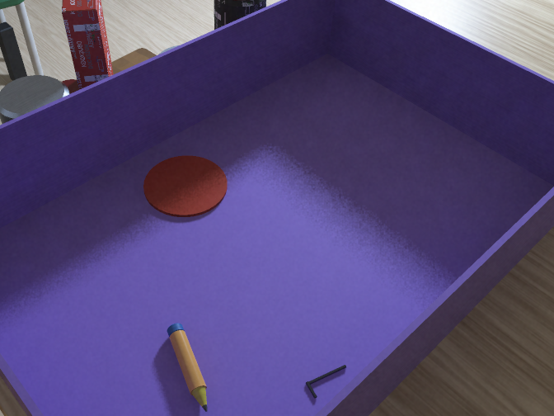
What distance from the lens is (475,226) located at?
656 millimetres

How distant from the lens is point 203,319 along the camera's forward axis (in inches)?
21.76

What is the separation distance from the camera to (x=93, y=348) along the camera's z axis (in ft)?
1.72

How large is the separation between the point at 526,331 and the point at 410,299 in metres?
0.11

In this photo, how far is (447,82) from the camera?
744mm

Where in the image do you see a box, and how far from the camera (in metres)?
[87,40], 0.629 metres

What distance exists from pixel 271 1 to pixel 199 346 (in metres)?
2.50

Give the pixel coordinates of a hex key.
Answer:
(321, 377)

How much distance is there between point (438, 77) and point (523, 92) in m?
0.11

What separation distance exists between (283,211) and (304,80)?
0.826ft

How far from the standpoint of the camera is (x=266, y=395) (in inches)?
19.94

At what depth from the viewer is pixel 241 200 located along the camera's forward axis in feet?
2.17

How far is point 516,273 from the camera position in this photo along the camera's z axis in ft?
2.03

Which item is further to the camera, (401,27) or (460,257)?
(401,27)

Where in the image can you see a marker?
[188, 363]

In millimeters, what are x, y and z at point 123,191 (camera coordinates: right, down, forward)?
(-175, -19, 658)

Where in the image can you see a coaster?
(185, 186)

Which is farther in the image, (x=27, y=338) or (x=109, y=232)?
(x=109, y=232)

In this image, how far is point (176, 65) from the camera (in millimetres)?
661

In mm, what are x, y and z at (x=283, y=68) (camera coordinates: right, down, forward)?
(8, -193, 814)

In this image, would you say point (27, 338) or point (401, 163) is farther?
point (401, 163)
